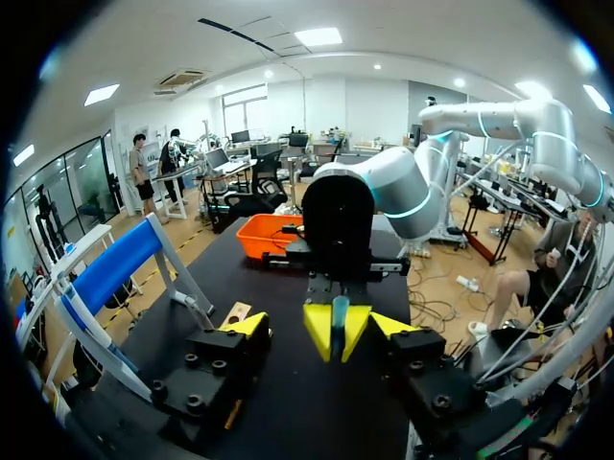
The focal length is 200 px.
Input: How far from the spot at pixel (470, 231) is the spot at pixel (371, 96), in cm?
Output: 393.8
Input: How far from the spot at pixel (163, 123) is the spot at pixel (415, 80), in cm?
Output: 618.2
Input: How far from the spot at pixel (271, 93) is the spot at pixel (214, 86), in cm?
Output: 159.5
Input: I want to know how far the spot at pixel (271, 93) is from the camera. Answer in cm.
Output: 438.4
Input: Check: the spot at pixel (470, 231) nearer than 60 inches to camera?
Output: Nope
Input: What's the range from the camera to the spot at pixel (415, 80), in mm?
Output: 3370
